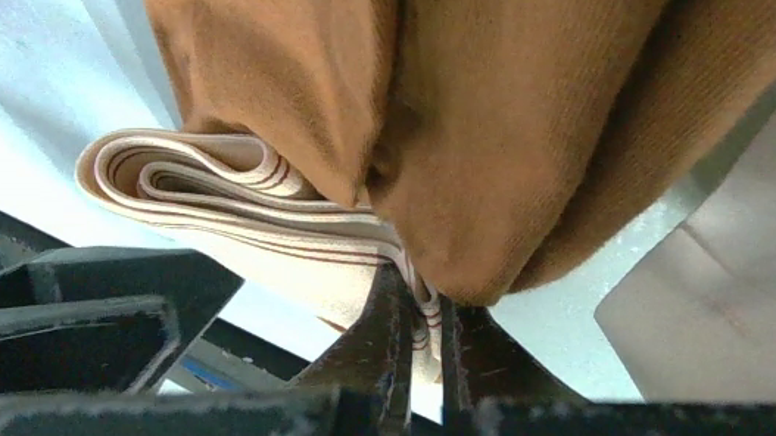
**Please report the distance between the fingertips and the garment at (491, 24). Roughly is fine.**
8 centimetres

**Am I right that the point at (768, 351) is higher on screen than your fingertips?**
no

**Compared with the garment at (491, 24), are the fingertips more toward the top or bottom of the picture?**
bottom

